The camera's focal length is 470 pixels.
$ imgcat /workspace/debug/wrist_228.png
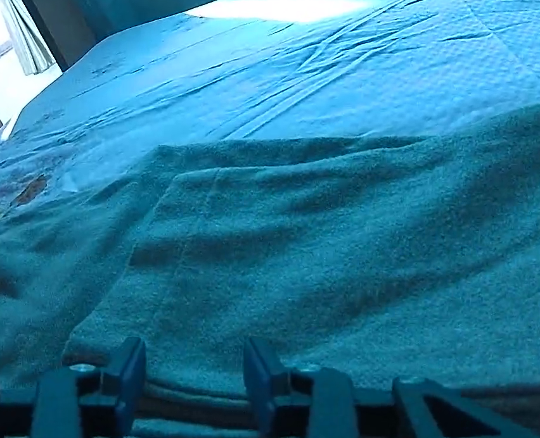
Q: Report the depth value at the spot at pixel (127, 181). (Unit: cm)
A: From the lens, the spot at pixel (127, 181) is about 33.1 cm away.
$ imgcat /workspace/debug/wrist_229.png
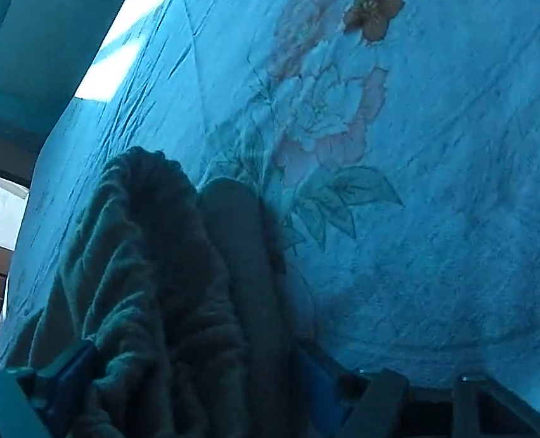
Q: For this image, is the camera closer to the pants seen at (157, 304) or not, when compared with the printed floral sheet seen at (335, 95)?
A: yes
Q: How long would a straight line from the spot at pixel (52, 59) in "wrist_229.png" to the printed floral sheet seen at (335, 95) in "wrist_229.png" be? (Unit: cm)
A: The distance of the spot at pixel (52, 59) in "wrist_229.png" from the printed floral sheet seen at (335, 95) in "wrist_229.png" is about 176.8 cm.
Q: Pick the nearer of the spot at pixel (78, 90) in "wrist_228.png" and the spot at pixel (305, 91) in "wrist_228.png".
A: Looking at the spot at pixel (78, 90) in "wrist_228.png" and the spot at pixel (305, 91) in "wrist_228.png", what sits nearer the lens is the spot at pixel (305, 91) in "wrist_228.png".
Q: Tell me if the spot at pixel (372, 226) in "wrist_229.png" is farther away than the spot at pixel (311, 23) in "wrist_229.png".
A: no
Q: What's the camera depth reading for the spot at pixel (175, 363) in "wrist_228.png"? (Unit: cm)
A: The spot at pixel (175, 363) in "wrist_228.png" is at a depth of 18.2 cm.
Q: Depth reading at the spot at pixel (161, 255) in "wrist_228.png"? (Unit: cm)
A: Looking through the camera, the spot at pixel (161, 255) in "wrist_228.png" is about 24.3 cm away.
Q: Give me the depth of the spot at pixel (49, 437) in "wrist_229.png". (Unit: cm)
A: The picture puts the spot at pixel (49, 437) in "wrist_229.png" at a depth of 6.4 cm.
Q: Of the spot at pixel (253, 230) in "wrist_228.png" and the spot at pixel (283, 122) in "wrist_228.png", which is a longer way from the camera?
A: Of the pair the spot at pixel (253, 230) in "wrist_228.png" and the spot at pixel (283, 122) in "wrist_228.png", the one farther out is the spot at pixel (283, 122) in "wrist_228.png".
